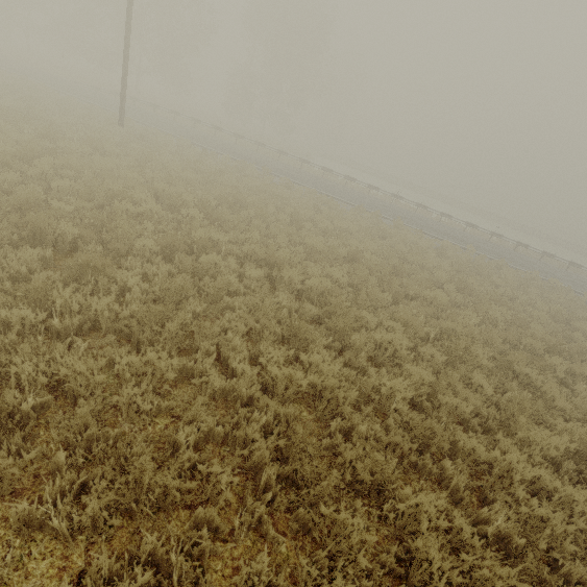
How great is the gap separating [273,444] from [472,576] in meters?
2.32

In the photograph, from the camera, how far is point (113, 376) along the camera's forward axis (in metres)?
4.23

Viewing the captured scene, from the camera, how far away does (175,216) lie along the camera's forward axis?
909 centimetres

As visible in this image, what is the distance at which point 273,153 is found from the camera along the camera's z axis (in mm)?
30328

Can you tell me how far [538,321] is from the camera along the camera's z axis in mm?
11778

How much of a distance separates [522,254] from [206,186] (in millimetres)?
24072

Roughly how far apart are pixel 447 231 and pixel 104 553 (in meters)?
24.3

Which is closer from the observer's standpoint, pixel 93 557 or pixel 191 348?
pixel 93 557

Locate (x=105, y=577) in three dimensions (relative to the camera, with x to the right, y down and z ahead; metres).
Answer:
(-1.46, 2.20, 2.49)

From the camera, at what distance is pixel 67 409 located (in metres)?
3.36

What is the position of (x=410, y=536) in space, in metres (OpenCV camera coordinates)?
(1.19, 2.49, 3.46)

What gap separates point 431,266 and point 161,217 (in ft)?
32.4

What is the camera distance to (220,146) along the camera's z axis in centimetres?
2324

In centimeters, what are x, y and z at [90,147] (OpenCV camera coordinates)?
(-745, -533, 1189)

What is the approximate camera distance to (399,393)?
5.19 m

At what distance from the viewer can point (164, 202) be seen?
30.9 feet

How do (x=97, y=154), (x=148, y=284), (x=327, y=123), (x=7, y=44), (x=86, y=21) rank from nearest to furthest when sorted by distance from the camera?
(x=148, y=284), (x=97, y=154), (x=86, y=21), (x=7, y=44), (x=327, y=123)

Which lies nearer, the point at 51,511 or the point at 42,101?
the point at 51,511

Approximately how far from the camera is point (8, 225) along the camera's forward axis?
19.0 ft

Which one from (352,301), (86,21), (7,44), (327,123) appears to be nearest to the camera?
(352,301)

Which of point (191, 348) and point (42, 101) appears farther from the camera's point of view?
point (42, 101)
